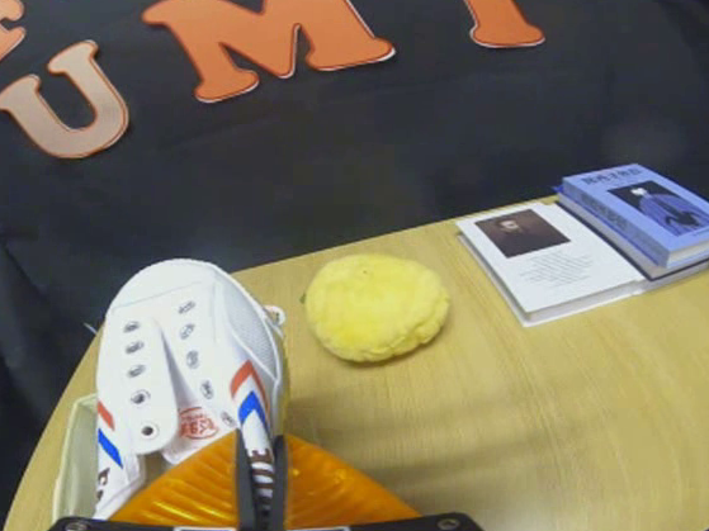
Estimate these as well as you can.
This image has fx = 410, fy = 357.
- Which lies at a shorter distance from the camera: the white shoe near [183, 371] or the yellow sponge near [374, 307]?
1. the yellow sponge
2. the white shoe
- 2. the white shoe
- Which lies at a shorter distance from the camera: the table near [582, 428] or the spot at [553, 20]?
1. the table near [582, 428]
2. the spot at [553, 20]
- 1. the table near [582, 428]
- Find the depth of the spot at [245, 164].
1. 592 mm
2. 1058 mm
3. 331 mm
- 1. 592 mm
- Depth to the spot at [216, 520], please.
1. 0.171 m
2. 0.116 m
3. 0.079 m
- 3. 0.079 m
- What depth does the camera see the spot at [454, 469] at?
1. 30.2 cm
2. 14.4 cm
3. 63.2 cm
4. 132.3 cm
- 1. 30.2 cm
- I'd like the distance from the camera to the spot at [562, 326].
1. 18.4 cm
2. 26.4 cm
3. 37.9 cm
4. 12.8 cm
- 3. 37.9 cm
